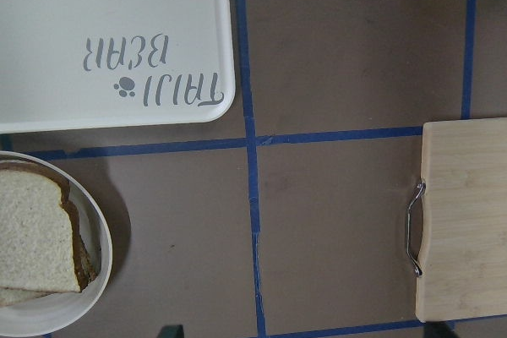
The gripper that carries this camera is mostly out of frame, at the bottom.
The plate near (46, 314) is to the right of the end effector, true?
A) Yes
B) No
B)
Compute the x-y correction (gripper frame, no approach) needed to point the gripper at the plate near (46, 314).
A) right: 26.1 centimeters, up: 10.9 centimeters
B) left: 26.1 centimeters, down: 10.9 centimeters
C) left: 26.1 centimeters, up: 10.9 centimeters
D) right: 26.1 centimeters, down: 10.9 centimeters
B)
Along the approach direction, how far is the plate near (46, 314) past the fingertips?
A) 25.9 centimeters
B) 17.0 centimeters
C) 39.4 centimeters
A)
